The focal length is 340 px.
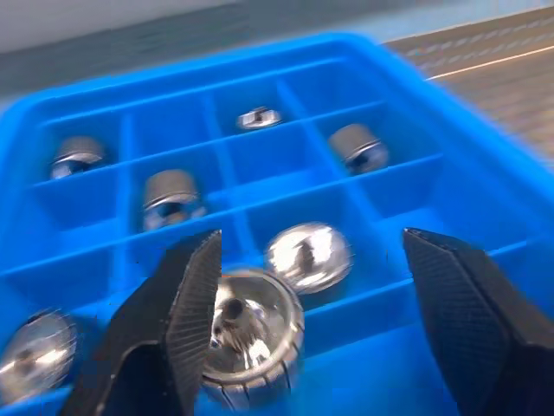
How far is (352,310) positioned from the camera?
117mm

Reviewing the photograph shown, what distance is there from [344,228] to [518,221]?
6.9 centimetres

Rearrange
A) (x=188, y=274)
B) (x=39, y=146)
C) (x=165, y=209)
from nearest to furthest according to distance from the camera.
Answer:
(x=188, y=274), (x=165, y=209), (x=39, y=146)

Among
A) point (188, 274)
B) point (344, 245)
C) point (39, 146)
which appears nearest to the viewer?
point (188, 274)

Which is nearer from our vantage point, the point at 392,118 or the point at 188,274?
the point at 188,274

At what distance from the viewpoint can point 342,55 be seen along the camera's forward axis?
22.5 cm

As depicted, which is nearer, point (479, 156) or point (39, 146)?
point (479, 156)

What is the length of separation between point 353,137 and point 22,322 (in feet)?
0.579

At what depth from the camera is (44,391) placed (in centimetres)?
11.1

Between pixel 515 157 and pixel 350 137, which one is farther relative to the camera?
pixel 350 137

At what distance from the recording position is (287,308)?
10.8 centimetres

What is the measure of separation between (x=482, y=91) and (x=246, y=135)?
21.6cm

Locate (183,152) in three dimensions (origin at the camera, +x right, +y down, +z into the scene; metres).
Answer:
(-0.050, -0.032, 0.182)

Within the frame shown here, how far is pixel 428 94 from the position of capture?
0.169 meters

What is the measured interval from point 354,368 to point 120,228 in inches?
4.45

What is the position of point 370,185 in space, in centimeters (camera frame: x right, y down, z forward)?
(4.4, -1.3, 16.0)

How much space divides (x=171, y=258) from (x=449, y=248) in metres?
0.066

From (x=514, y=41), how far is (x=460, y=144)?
23.8 cm

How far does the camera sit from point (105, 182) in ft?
0.587

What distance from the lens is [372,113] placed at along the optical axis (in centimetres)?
19.8

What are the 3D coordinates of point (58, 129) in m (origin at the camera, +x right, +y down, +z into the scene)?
(-0.135, -0.051, 0.205)

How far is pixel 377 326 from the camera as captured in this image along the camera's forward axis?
0.130 metres

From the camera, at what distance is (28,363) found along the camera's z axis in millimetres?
118
